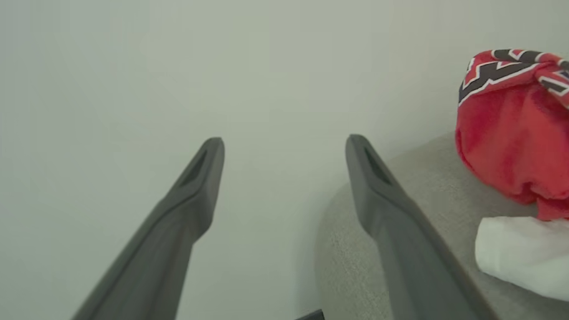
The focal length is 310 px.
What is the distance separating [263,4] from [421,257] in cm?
28.5

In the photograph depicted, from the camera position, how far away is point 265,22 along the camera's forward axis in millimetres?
303

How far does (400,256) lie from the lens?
6.8 cm

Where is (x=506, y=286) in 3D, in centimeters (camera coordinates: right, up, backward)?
(11.4, -6.5, -16.6)

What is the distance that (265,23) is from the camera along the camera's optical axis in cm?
30.4

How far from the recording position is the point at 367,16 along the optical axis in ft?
1.012

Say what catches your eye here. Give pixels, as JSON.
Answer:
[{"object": "sofa", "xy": [343, 274]}, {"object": "jersey", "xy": [524, 167]}, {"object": "pale wall", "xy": [119, 37]}]

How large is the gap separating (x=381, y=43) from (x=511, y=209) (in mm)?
210

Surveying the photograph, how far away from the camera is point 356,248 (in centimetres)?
24.0

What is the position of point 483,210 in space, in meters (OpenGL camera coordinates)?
(0.125, -0.032, -0.202)

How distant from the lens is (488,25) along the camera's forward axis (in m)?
0.332

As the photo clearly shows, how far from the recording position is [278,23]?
30.6cm

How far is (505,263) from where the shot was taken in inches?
6.45
